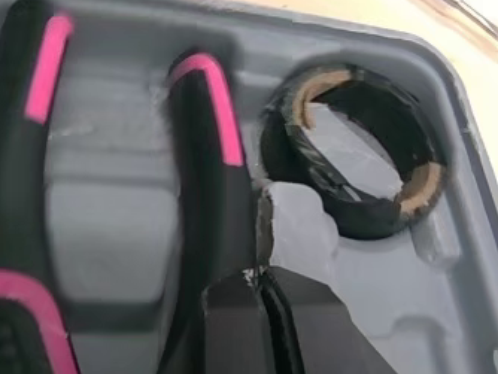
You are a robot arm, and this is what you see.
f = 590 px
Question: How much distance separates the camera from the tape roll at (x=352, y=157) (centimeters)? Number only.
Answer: 13.8

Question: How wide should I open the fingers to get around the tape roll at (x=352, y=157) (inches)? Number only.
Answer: 1.8

